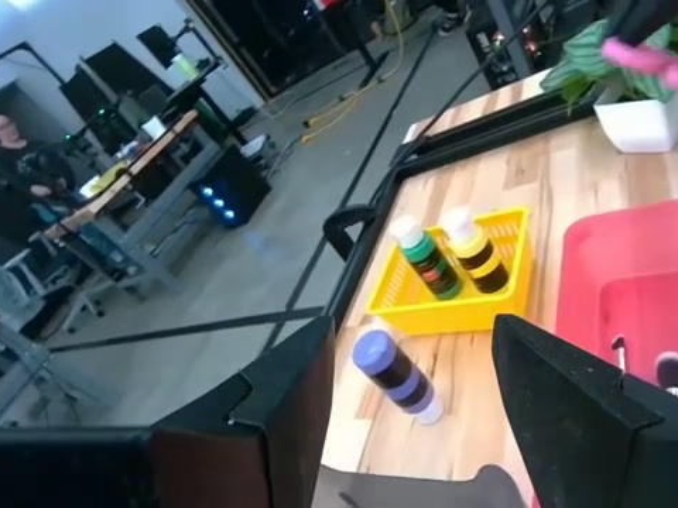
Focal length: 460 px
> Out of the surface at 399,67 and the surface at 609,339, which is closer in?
the surface at 609,339
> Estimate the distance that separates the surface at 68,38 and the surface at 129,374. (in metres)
3.60 m
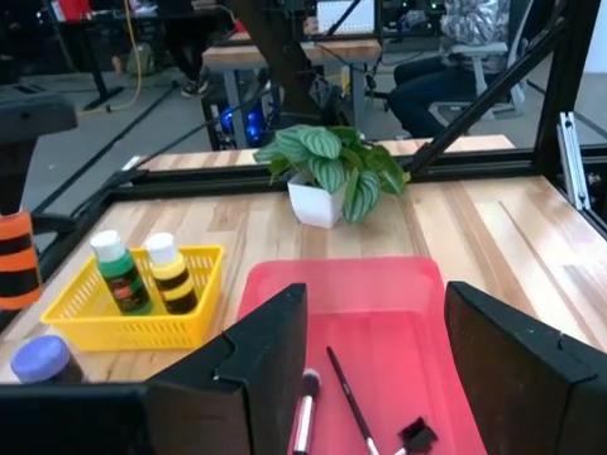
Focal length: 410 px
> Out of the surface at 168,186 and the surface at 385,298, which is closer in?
the surface at 385,298
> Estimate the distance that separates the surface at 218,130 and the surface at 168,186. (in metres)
1.94 m
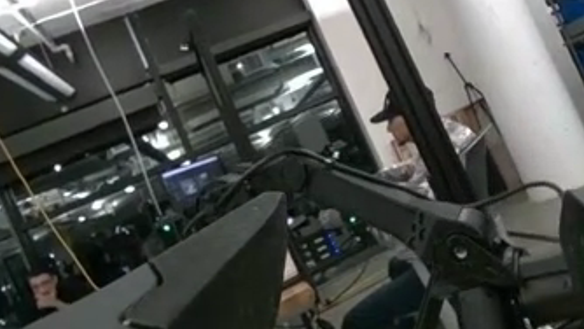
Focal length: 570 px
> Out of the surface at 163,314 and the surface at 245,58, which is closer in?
the surface at 163,314
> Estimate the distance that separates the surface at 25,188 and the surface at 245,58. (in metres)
1.97 m
